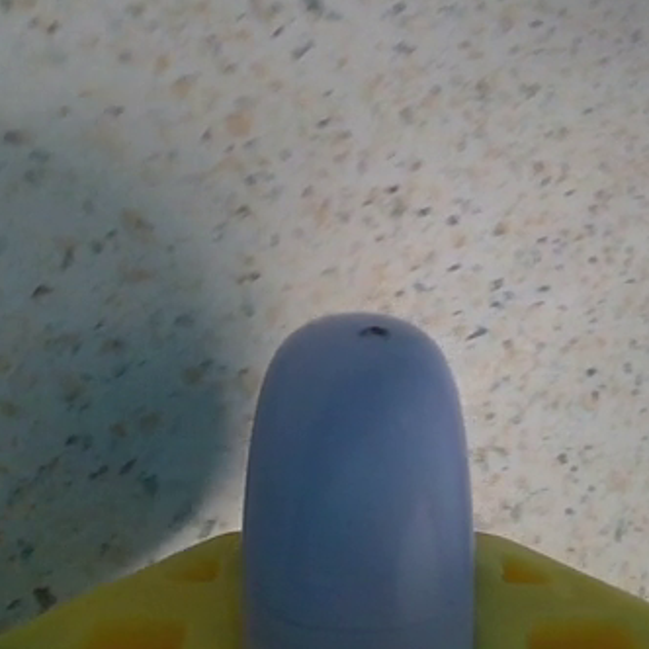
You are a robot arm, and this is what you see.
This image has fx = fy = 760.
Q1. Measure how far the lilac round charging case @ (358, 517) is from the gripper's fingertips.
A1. About 0.034 m.

